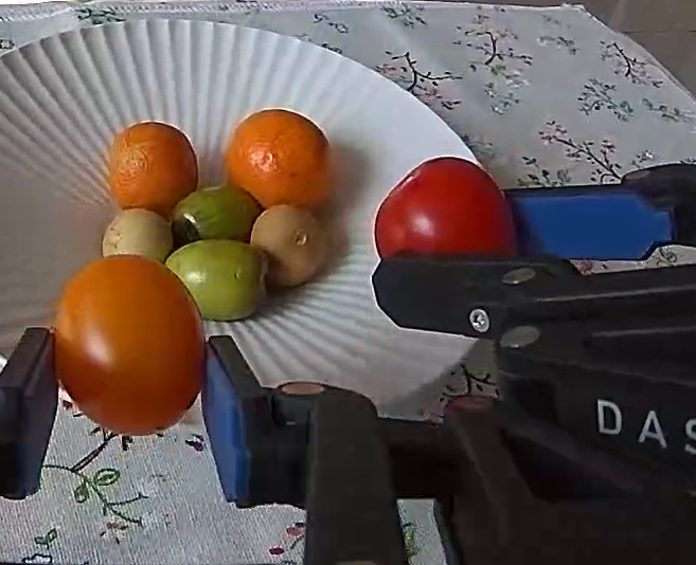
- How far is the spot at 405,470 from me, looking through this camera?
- around 10 cm
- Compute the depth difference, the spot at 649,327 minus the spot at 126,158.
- around -16 cm
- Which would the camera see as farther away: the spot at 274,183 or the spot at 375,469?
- the spot at 274,183
